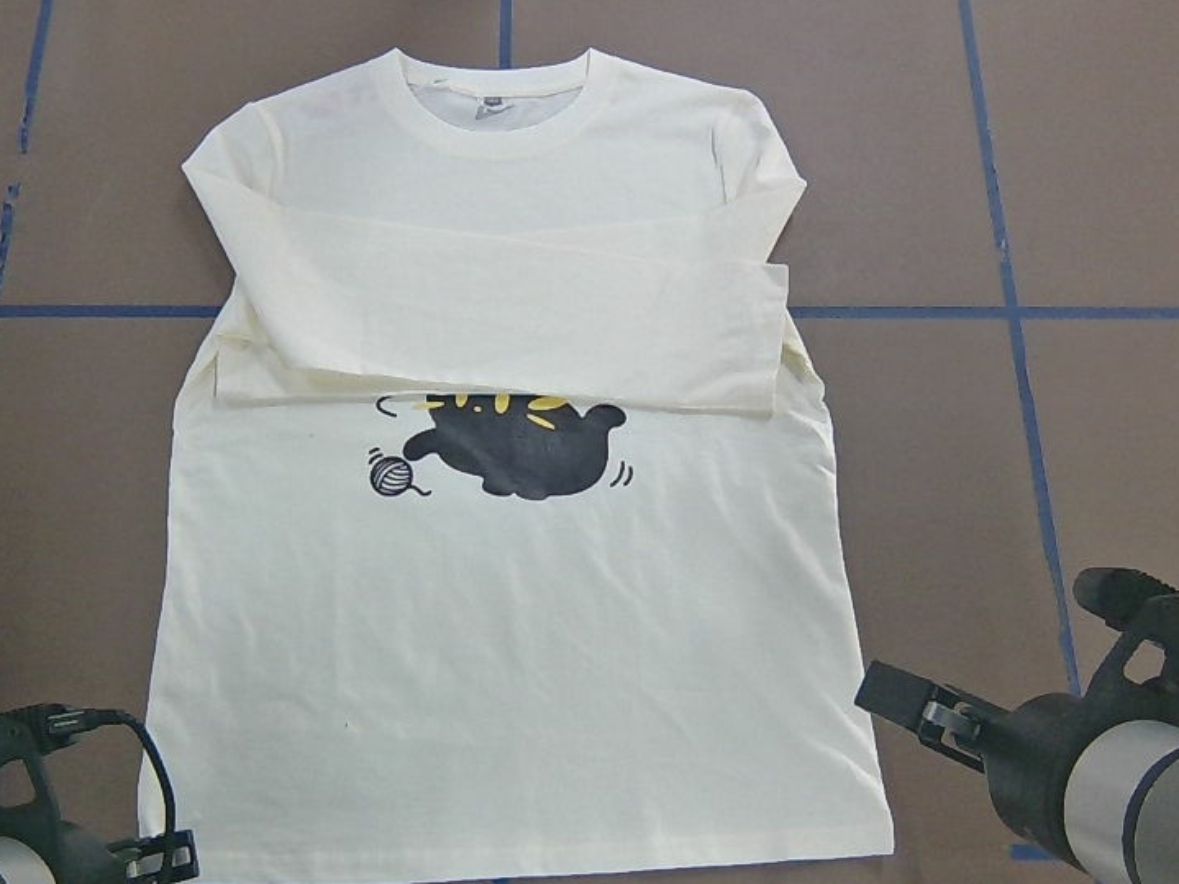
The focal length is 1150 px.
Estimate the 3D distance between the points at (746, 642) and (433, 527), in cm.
23.7
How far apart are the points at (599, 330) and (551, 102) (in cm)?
21.7
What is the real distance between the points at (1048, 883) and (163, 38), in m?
0.947
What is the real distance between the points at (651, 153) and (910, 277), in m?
0.232
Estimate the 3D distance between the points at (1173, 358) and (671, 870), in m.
0.553
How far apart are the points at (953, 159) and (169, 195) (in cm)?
64.6
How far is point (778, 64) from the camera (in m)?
0.984
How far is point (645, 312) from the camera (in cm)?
89.4
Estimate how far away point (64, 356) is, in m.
0.886
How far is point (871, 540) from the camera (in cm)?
83.4
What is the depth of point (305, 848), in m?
0.751
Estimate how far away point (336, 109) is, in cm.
96.1
